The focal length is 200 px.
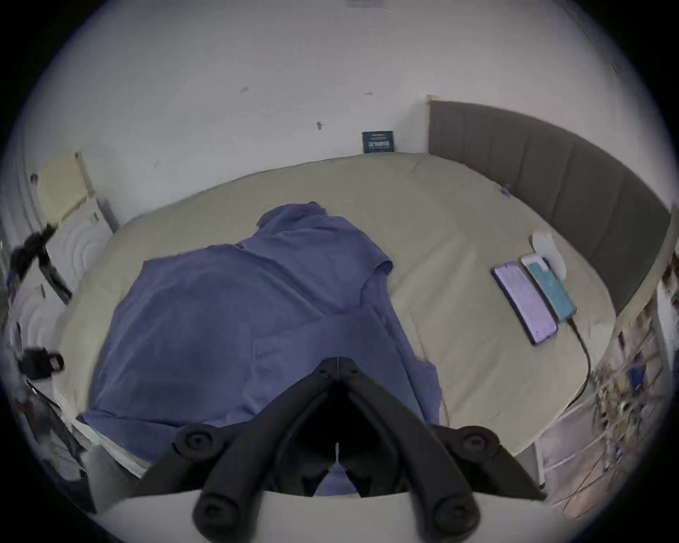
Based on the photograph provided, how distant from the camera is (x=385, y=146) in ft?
3.170

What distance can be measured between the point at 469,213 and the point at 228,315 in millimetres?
549

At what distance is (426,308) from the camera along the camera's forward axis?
0.272m

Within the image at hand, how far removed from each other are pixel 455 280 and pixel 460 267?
36 mm

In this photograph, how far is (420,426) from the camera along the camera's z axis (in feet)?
0.165

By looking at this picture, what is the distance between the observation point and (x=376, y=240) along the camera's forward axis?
1.257ft

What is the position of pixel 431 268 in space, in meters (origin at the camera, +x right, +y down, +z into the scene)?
(0.158, -0.006, 0.321)

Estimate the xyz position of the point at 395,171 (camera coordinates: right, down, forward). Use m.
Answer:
(0.205, -0.367, 0.664)

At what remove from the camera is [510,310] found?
244 millimetres

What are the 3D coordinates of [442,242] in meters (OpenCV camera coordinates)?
(0.205, -0.058, 0.362)

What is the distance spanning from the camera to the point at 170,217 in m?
0.675

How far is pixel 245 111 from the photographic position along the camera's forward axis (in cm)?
72.1

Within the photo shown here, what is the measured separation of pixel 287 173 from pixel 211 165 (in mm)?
492

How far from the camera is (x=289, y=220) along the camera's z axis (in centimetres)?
39.6

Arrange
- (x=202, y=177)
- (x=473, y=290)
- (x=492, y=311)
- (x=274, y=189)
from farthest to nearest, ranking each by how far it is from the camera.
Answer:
(x=202, y=177)
(x=274, y=189)
(x=473, y=290)
(x=492, y=311)

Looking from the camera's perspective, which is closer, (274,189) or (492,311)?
(492,311)

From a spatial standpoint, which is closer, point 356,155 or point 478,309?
point 478,309

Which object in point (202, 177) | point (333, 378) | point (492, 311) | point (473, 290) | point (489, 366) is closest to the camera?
point (333, 378)

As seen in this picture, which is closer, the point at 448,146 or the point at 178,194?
the point at 448,146

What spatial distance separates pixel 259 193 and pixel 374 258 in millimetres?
557

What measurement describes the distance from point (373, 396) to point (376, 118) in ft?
3.868

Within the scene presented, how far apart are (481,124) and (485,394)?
0.839 m

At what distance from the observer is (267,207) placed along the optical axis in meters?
0.553
